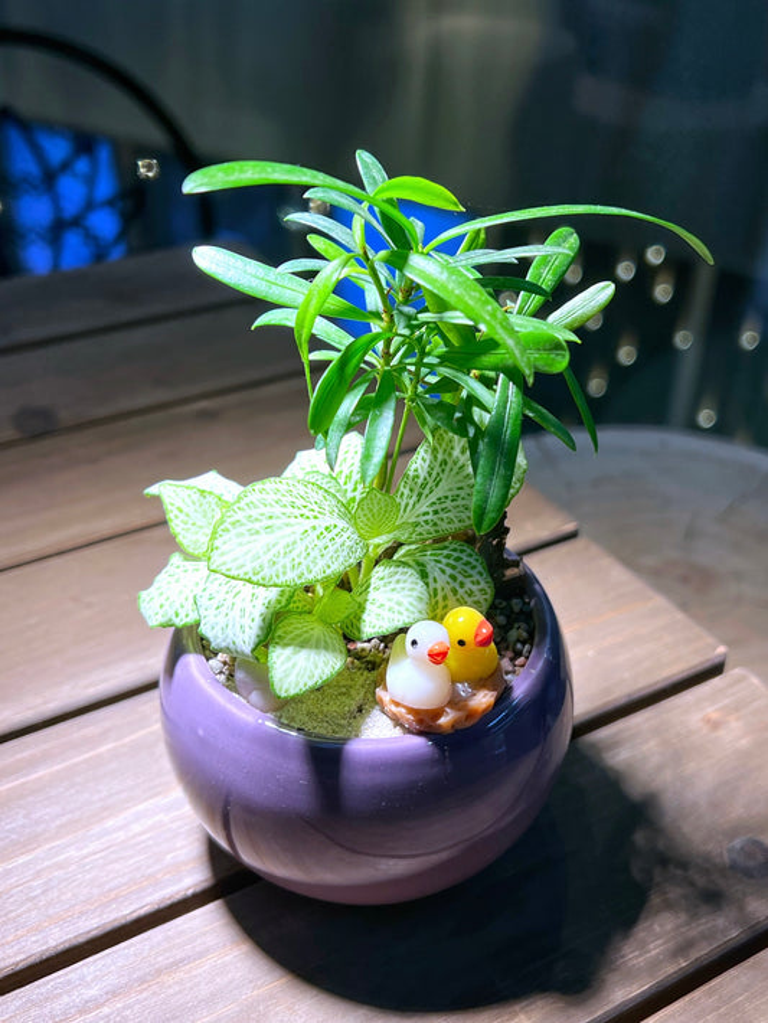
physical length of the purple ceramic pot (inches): 4
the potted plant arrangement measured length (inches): 7
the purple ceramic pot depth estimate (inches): 16
